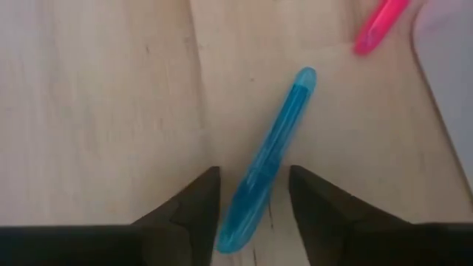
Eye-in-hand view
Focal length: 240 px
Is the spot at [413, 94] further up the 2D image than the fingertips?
Yes.
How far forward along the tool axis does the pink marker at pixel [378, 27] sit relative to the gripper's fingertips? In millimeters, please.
I'd say 22 mm.
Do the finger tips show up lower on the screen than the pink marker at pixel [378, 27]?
Yes.
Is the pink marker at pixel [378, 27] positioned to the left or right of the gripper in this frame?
That's right.
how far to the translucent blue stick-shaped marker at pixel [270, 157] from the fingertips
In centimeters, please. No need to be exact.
That's about 1 cm.
